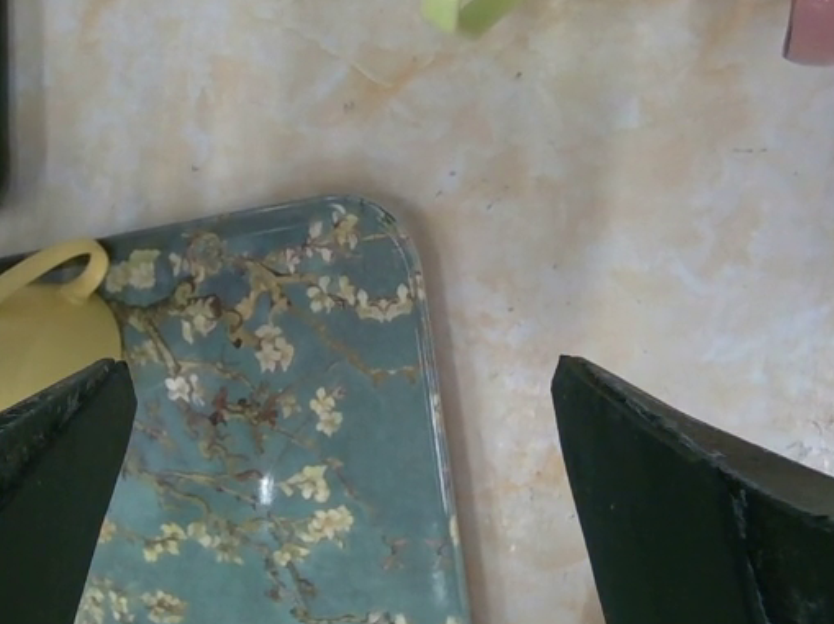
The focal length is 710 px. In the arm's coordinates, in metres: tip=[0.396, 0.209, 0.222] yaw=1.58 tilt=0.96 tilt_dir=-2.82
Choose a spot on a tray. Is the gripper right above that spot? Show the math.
Tray: at (281, 551)
Where the gripper would land: (521, 328)
Error right in the picture ≈ -0.130 m
Error up in the picture ≈ -0.125 m
Picture right, in the arm's axes = (cos(yaw), sin(yaw)) = (cos(1.58), sin(1.58)) = (-0.009, 1.000)
Picture up, in the arm's axes = (-sin(yaw), cos(yaw)) = (-1.000, -0.009)
Move = error right × picture right + error up × picture up = -0.130 × (-0.009, 1.000) + (-0.125) × (-1.000, -0.009) = (0.126, -0.129) m
Target = tip + move = (0.396, 0.209) + (0.126, -0.129) = (0.522, 0.080) m
Distance to move = √(0.126² + (-0.129)²) = 0.180 m
Lined up (within 0.02 m)? 0.180 ≥ 0.02, so no
